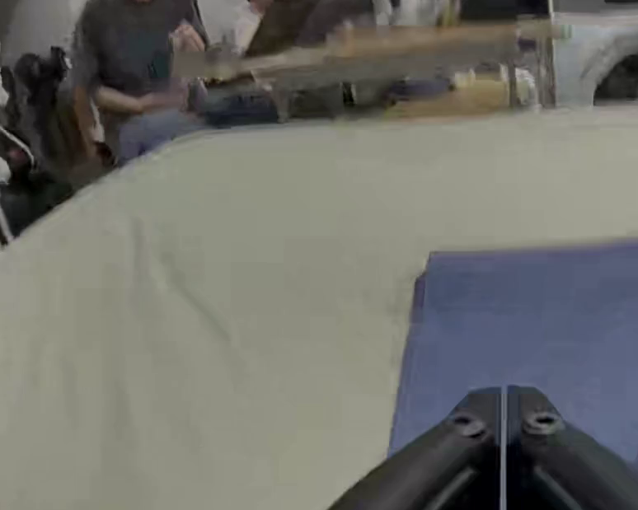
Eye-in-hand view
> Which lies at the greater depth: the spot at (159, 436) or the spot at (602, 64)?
the spot at (602, 64)
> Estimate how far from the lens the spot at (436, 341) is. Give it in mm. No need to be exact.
366 mm
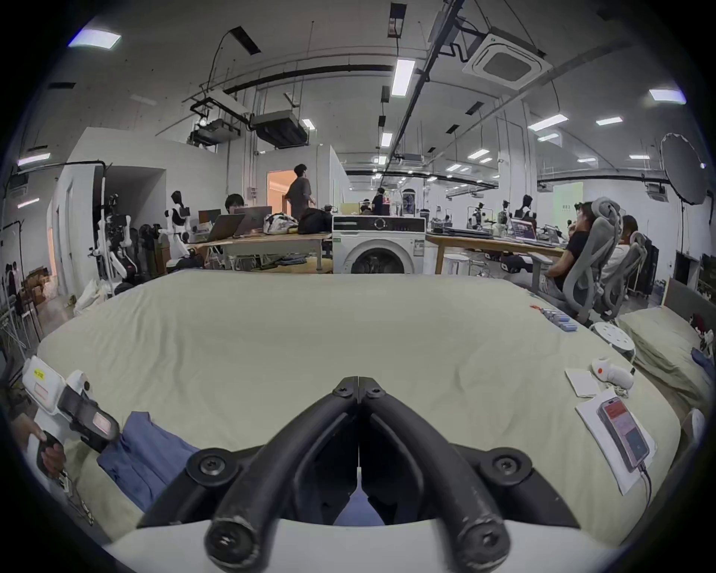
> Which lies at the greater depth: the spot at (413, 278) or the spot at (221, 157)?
the spot at (221, 157)
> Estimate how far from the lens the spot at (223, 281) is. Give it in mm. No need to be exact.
899 mm
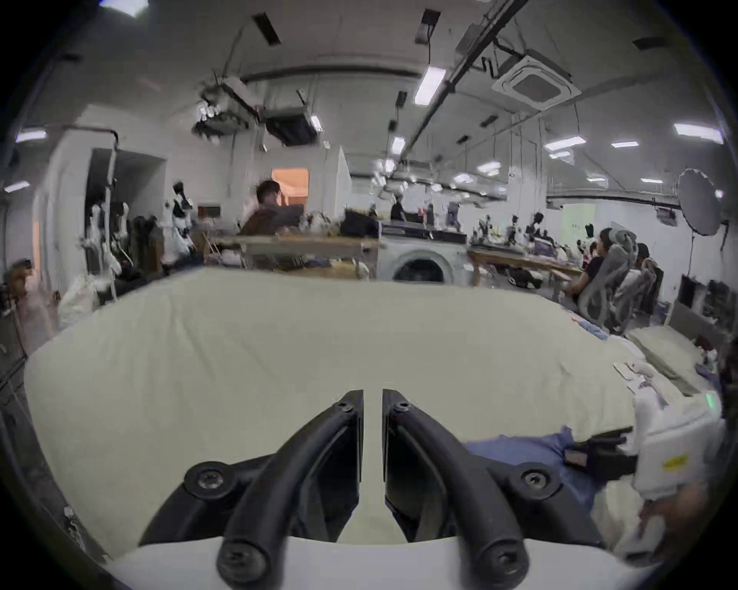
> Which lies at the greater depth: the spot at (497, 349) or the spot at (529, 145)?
the spot at (529, 145)
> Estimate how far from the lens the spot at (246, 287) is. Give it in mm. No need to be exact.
777 mm
